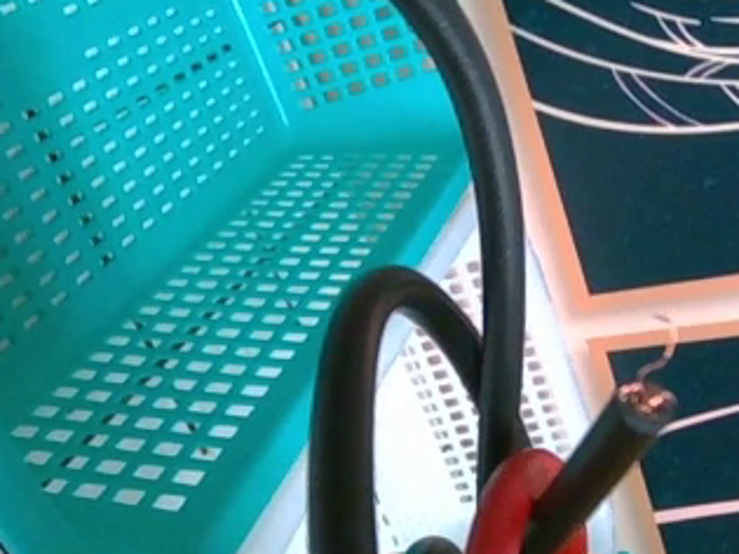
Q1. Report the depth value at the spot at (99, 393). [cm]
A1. 32.8 cm

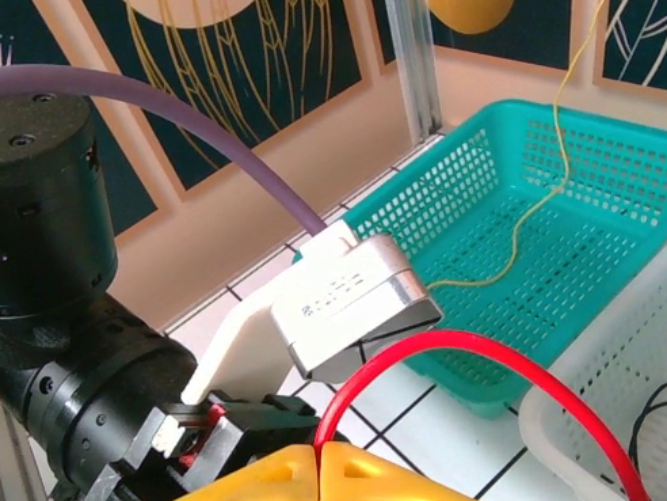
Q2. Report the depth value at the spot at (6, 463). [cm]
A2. 57.9 cm

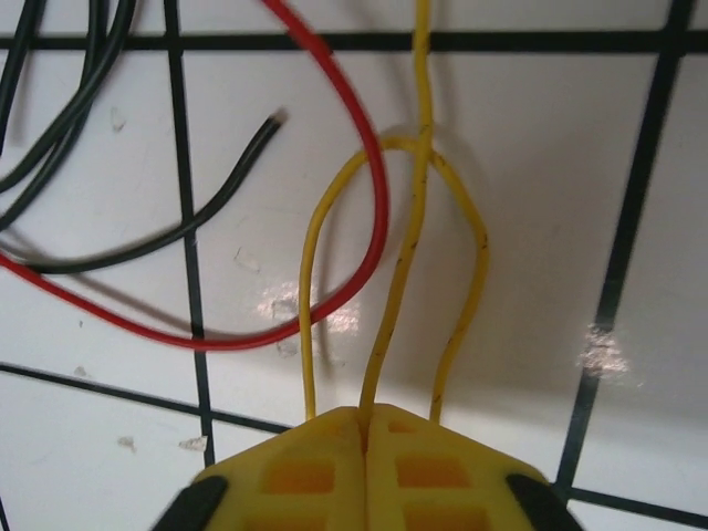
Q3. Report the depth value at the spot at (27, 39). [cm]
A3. 10.7 cm

